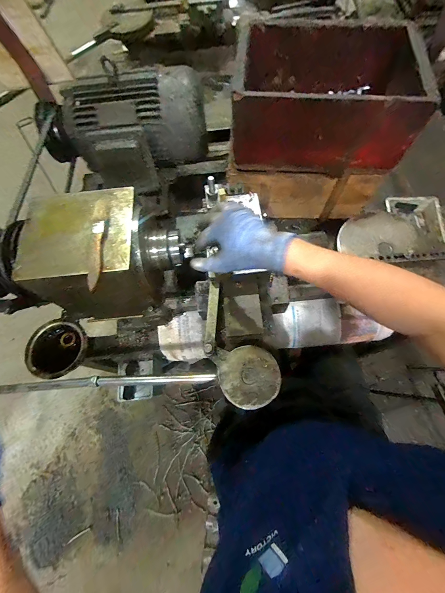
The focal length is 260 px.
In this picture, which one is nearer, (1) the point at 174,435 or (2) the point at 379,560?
(2) the point at 379,560

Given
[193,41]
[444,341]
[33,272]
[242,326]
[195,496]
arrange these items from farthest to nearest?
[195,496] → [193,41] → [242,326] → [33,272] → [444,341]

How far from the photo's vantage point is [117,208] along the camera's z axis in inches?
16.37

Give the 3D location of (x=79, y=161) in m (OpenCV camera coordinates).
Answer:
(-0.359, -0.340, 0.658)

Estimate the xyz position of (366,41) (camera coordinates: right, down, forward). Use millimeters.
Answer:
(306, -543, 558)

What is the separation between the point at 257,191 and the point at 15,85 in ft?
2.43

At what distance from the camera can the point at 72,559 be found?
1.08 m

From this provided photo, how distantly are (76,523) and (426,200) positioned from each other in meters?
1.78

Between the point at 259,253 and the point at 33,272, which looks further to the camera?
the point at 33,272

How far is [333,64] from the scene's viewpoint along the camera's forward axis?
0.62m

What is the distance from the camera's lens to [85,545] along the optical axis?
1112 mm

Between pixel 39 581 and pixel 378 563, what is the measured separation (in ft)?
4.84

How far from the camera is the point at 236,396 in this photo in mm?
424

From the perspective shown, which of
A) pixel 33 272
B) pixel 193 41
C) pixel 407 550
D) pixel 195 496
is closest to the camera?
pixel 407 550

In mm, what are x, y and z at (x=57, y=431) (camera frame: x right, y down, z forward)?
(-845, 695, 1347)

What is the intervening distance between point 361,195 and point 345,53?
1.018 feet

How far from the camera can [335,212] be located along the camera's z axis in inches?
27.56

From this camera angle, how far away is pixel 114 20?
0.93m

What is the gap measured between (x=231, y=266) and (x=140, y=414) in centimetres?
115.3

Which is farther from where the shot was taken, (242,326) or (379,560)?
(242,326)

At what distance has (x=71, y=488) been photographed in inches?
46.92

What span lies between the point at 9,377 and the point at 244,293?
58.22 inches

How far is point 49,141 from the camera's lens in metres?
0.64
